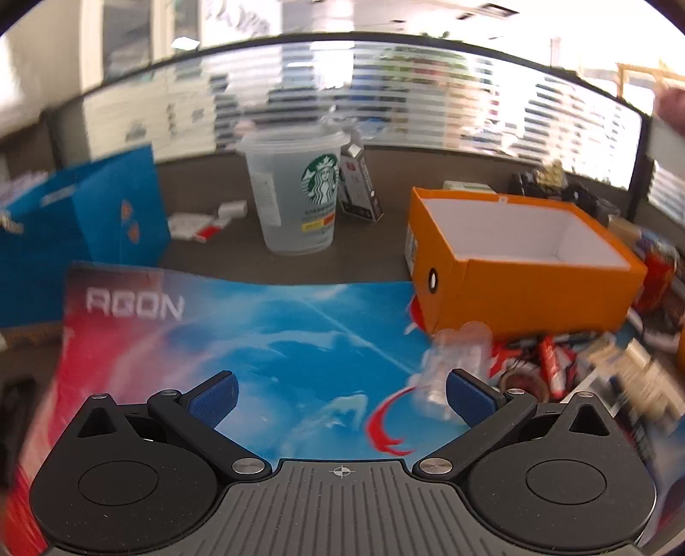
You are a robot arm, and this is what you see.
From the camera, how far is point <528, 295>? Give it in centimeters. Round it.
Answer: 28 centimetres
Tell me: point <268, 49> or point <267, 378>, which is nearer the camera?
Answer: point <267, 378>
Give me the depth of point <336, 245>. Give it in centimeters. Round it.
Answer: 50 centimetres
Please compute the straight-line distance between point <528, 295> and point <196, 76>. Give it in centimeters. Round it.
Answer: 64 centimetres
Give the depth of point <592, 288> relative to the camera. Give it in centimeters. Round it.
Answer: 27 centimetres
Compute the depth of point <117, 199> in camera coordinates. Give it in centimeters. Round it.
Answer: 33 centimetres
